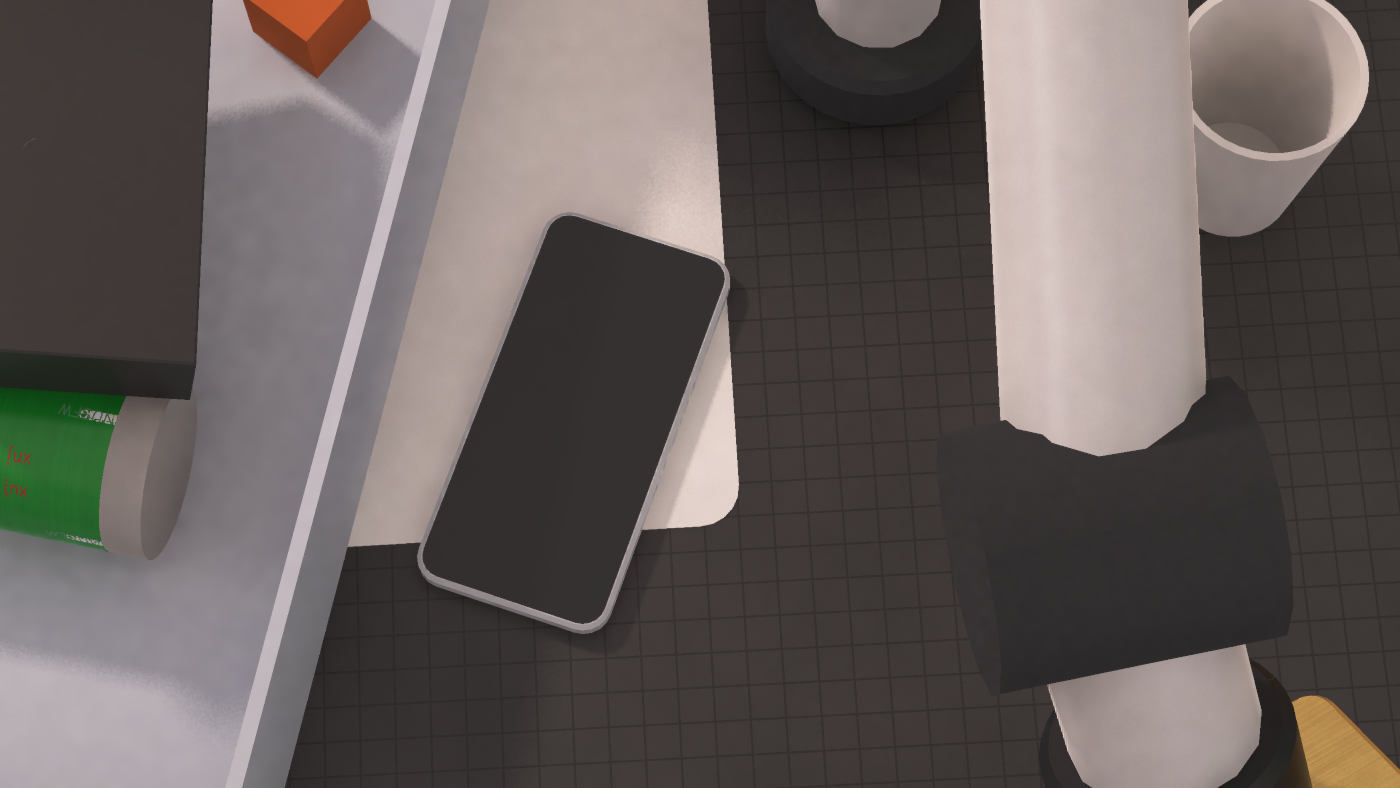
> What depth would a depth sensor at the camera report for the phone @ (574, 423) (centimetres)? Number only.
115
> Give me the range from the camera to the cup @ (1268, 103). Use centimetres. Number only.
117
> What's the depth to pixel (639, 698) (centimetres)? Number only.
112
